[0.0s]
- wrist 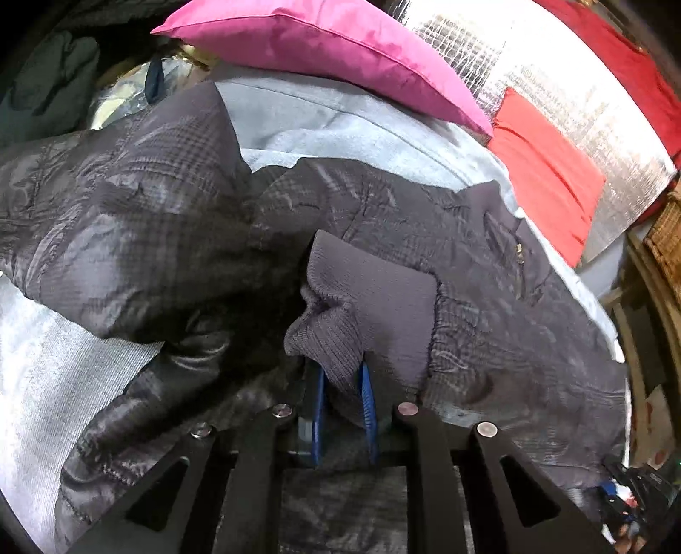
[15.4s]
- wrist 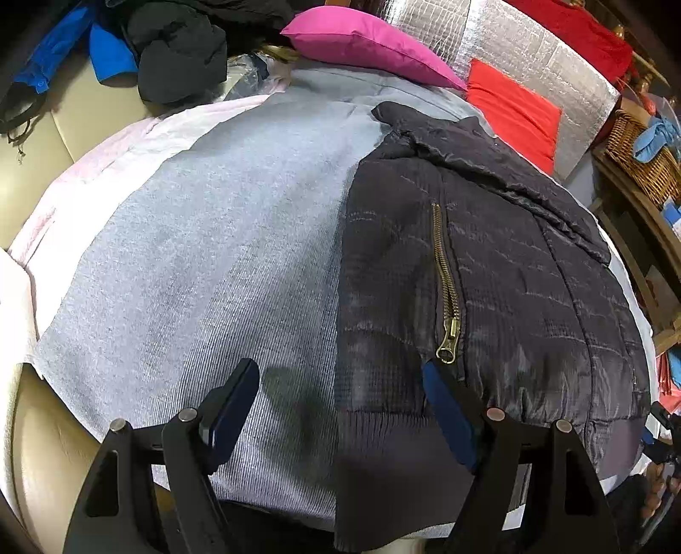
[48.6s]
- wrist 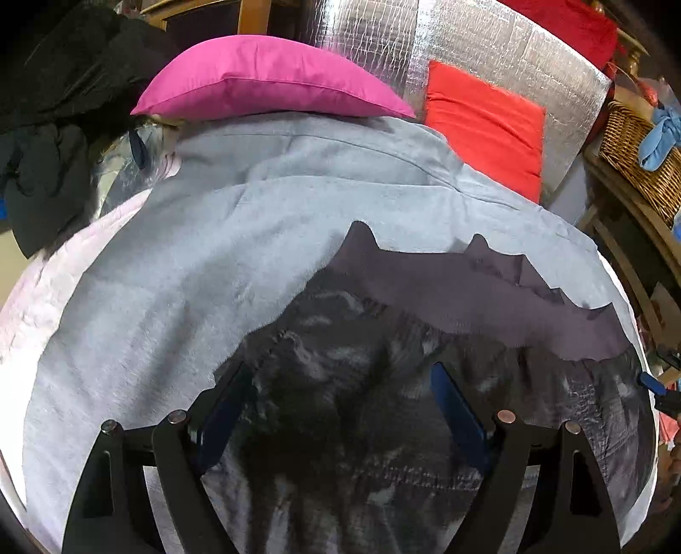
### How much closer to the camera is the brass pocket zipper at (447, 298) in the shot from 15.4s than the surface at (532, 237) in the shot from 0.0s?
12.1cm

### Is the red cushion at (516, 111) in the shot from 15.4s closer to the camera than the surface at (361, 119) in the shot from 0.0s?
nope

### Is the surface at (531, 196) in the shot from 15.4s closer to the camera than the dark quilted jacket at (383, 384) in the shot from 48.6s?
nope

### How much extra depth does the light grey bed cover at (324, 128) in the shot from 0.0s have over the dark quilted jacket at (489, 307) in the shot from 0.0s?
7.5cm

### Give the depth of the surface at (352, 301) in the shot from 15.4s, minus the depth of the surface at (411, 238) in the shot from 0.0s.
-4.5cm

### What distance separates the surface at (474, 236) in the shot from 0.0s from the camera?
22.3cm

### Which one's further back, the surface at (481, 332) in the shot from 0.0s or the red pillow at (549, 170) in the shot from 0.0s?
the red pillow at (549, 170) in the shot from 0.0s

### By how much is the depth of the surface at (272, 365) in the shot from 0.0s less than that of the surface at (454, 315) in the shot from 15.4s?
3.9cm

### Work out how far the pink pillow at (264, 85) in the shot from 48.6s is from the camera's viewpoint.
24.2cm

